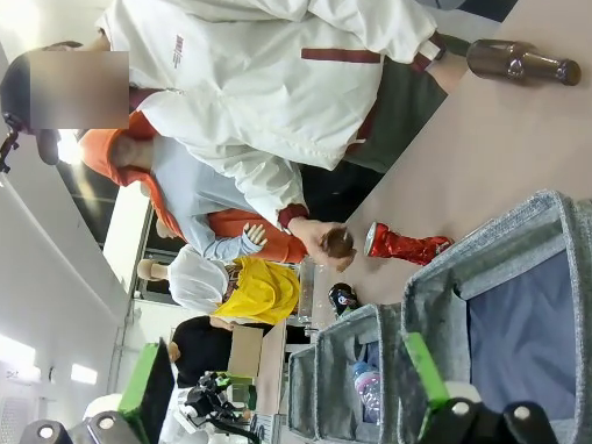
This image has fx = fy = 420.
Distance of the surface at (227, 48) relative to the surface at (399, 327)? About 54.8 centimetres
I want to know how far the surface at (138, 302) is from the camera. About 496.2 centimetres
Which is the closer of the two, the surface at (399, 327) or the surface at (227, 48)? The surface at (399, 327)
